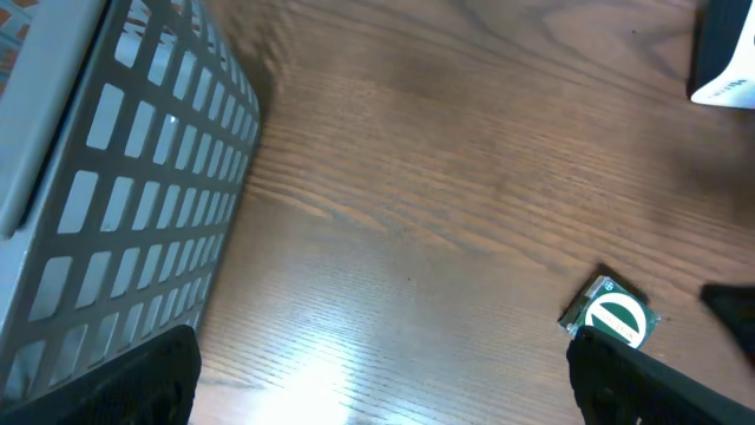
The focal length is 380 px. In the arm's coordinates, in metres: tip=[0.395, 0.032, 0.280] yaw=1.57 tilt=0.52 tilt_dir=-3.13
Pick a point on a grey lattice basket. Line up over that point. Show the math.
Grey lattice basket: at (130, 111)
Going straight down, the gripper lands at: (378, 266)
Error right in the picture ~ -0.113 m
Error up in the picture ~ 0.083 m
Picture right, in the arm's axes = (cos(yaw), sin(yaw)) = (cos(1.57), sin(1.57)) = (0.001, 1.000)
Picture up, in the arm's axes = (-sin(yaw), cos(yaw)) = (-1.000, 0.001)
Move = error right * picture right + error up * picture up = -0.113 * (0.001, 1.000) + 0.083 * (-1.000, 0.001) = (-0.083, -0.113) m
Goal = tip + move = (0.395, 0.032) + (-0.083, -0.113) = (0.312, -0.081) m
Length of the move = sqrt((-0.083)**2 + (-0.113)**2) = 0.140 m
Lined up before moving (within 0.02 m)? 0.140 >= 0.02, so no
